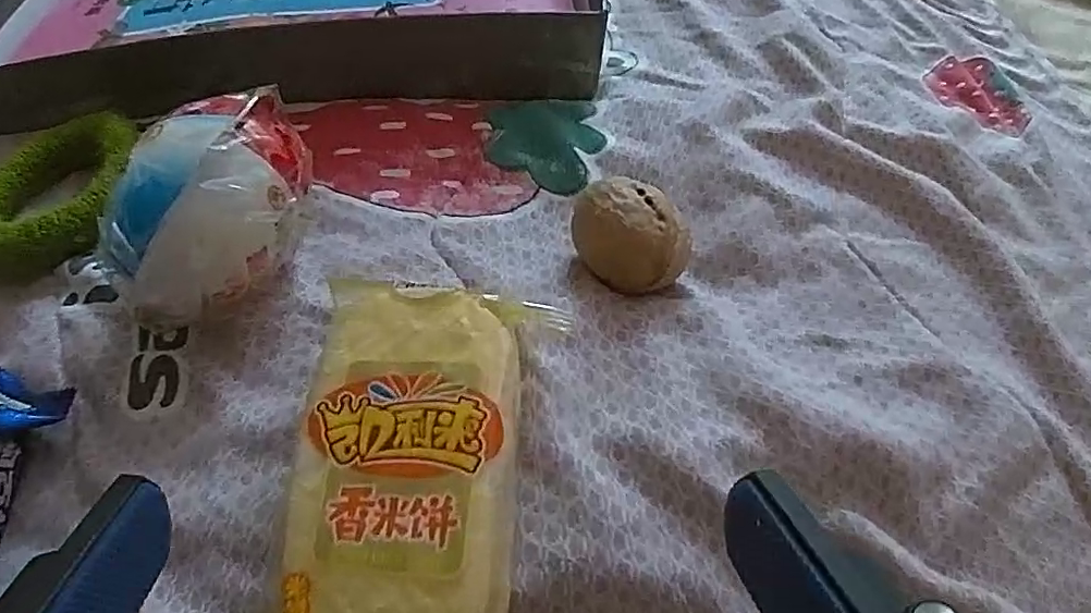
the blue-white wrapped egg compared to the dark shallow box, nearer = the blue-white wrapped egg
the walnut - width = 31 millimeters
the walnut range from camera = 165 millimeters
